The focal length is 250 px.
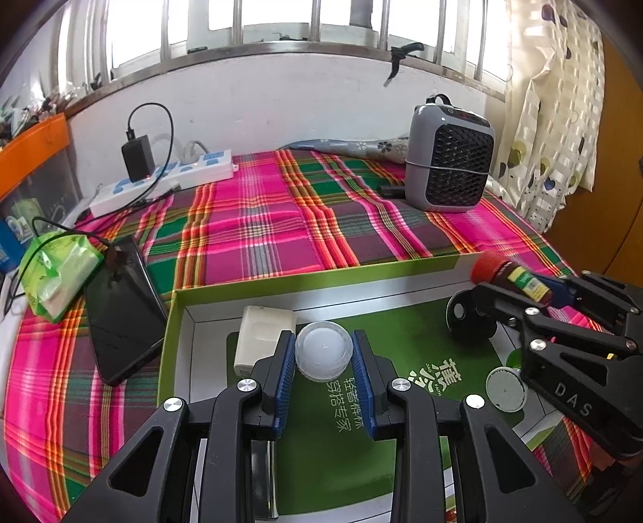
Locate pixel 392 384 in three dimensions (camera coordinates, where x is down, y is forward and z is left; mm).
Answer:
(38, 77, -25)

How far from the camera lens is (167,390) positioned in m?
0.098

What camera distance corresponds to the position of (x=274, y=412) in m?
0.069

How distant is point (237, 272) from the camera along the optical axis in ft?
0.641

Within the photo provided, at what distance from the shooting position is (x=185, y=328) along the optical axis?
14.0cm

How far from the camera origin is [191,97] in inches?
12.39

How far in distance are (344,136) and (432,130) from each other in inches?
10.96

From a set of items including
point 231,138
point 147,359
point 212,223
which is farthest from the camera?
point 231,138

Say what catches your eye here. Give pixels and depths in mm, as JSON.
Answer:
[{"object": "round translucent white container", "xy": [324, 349], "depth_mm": 108}, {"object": "black disc", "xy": [462, 318], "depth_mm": 149}, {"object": "white-ended green spool", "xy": [505, 388], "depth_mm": 107}, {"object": "white charger", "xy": [261, 334], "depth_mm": 132}]

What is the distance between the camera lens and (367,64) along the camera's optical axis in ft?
1.120

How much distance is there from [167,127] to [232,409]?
490mm

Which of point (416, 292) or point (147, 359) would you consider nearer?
point (147, 359)

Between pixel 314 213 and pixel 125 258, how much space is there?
0.202 meters

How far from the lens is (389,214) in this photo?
261 mm

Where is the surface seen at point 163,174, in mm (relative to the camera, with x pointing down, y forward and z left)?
(-150, 298, 237)

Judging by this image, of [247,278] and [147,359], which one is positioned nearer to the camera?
[147,359]

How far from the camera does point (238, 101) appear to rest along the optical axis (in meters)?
0.347

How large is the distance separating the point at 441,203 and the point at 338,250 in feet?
0.478
